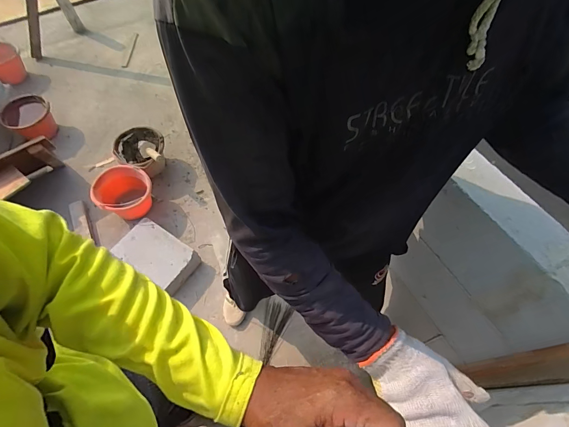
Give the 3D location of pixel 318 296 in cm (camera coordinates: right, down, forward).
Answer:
(3.9, 9.5, 36.9)

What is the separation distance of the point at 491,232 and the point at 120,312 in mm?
671

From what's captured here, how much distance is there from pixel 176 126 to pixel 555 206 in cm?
180.9

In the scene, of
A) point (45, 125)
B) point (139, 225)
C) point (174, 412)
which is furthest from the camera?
point (45, 125)

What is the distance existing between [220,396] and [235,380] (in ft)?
0.05

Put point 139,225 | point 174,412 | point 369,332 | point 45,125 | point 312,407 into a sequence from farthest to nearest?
point 45,125, point 139,225, point 174,412, point 369,332, point 312,407

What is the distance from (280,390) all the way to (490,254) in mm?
603

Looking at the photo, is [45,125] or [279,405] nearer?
[279,405]

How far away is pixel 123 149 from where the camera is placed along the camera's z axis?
1.63 m

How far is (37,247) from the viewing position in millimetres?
249

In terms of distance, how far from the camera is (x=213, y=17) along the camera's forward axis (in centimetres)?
20.5

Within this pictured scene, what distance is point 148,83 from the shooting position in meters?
2.27

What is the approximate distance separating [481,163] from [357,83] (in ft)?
1.53

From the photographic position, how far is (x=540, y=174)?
0.41 meters

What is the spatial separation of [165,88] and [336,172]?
218.6 cm

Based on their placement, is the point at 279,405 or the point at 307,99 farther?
the point at 307,99

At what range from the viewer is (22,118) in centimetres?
191.2

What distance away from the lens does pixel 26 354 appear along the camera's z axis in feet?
0.83

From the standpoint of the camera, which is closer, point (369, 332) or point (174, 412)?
point (369, 332)

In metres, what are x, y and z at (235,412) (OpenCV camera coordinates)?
(-0.037, 0.151, 0.244)

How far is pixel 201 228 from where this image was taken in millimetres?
1534

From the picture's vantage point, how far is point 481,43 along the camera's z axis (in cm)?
26.0

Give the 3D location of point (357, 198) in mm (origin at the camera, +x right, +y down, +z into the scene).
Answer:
(91, -19, 398)
